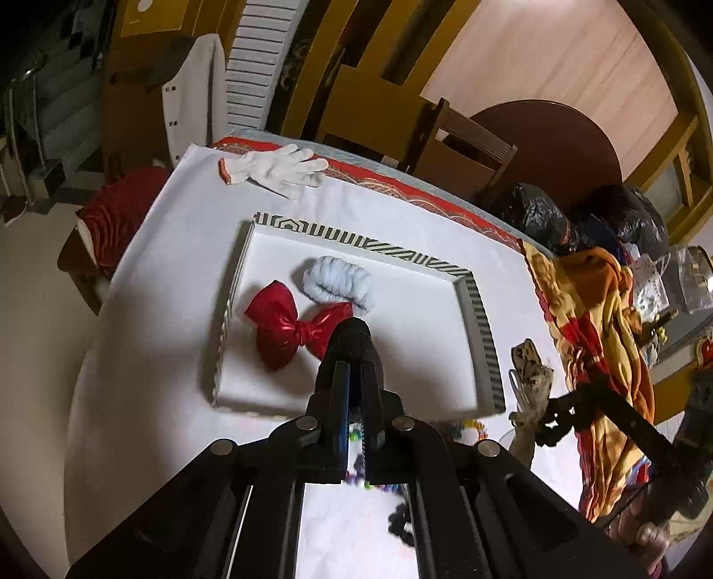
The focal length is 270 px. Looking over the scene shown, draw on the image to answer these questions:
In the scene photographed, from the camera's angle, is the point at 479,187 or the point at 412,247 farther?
the point at 479,187

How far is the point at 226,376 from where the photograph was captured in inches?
8.94

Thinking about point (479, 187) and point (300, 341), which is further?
point (479, 187)

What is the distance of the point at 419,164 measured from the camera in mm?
859

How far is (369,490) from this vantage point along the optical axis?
8.64 inches

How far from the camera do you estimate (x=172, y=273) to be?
0.834 ft

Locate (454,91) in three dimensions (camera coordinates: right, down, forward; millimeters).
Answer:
(392, -841, 822)

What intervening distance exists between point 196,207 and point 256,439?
29.9cm

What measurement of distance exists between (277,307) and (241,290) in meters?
0.06

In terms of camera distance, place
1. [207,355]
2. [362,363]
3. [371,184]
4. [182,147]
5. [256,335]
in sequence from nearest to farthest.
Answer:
[362,363] < [207,355] < [256,335] < [371,184] < [182,147]

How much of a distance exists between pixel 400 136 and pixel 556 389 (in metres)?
0.91

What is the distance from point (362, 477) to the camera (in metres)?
0.22

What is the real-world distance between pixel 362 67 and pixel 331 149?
489 millimetres

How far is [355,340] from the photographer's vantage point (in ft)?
0.46

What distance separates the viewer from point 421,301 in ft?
1.23

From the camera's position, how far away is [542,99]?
759mm

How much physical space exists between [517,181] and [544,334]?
0.85 m

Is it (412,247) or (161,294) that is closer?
(161,294)

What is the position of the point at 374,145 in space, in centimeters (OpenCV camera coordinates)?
(6.0, -55.8, 88.2)

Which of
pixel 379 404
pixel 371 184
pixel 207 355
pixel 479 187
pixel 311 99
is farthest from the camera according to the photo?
pixel 479 187

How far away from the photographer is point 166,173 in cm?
71.1

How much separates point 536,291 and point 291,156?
61.1 centimetres

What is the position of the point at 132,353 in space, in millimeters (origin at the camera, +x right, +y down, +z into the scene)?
(-218, 53, 195)
